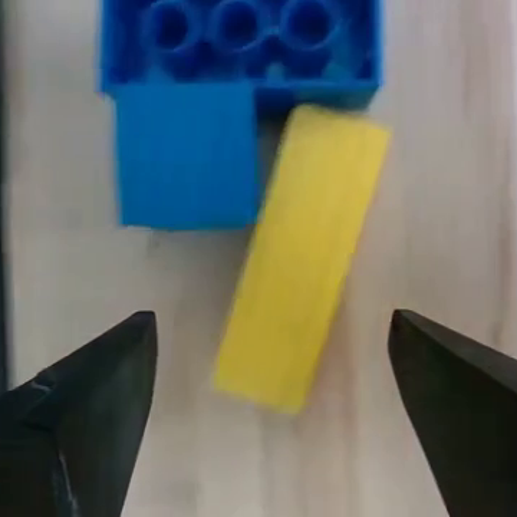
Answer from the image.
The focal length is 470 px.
Input: If a robot misplaced the blue block at 187,160 onto the yellow block at 333,144's location, which direction in the image fixes it, left or right?
Output: Left
Input: If the arm picks up the blue block at 187,160 and sets it down on the yellow block at 333,144, is its sideways motion in the image leftward?
Output: No
